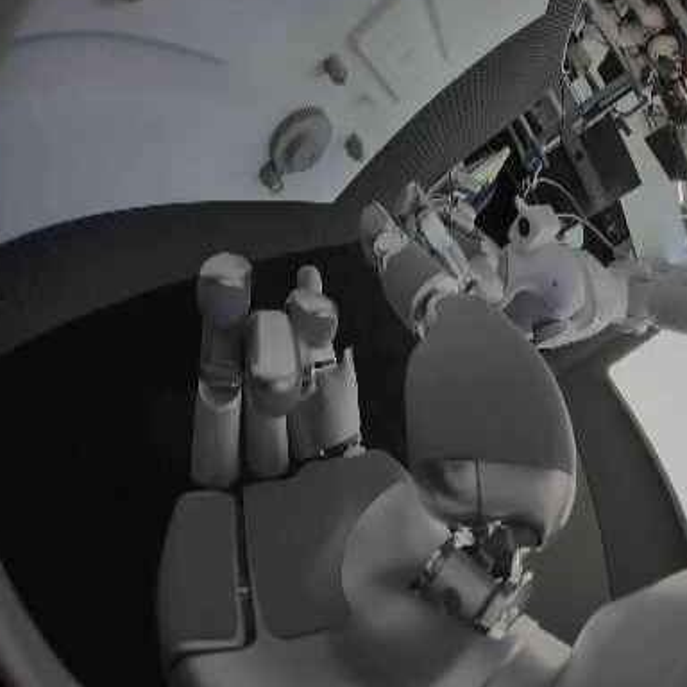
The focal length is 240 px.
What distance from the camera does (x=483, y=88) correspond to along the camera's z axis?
240mm

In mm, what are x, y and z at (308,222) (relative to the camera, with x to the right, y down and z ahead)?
(-61, -161, 382)

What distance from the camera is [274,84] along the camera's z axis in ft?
0.408

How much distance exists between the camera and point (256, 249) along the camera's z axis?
0.348 m

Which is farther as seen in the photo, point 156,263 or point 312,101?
point 156,263

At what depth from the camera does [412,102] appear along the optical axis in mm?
216

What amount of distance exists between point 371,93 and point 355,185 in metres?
0.177

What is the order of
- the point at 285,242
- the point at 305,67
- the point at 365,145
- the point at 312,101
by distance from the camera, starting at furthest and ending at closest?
the point at 285,242, the point at 365,145, the point at 312,101, the point at 305,67

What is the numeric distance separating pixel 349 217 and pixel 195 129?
39.0 cm

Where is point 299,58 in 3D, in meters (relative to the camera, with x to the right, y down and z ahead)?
(-0.034, -0.152, 0.114)

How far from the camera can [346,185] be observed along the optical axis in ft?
1.084

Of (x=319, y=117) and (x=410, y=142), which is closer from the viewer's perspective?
(x=319, y=117)

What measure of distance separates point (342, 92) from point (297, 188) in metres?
0.121

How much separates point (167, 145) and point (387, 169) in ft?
1.131

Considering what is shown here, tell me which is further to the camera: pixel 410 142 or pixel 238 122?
pixel 410 142

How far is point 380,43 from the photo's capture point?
0.397ft

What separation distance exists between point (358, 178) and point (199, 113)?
273 mm

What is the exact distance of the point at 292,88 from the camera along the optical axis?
0.135m

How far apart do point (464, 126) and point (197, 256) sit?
48.1cm

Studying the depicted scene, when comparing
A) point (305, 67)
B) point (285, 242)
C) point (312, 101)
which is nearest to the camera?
point (305, 67)

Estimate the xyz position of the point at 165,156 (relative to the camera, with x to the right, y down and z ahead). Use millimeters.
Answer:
(-126, -98, 119)

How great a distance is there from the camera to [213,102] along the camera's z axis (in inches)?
4.33

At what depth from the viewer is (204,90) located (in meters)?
0.099
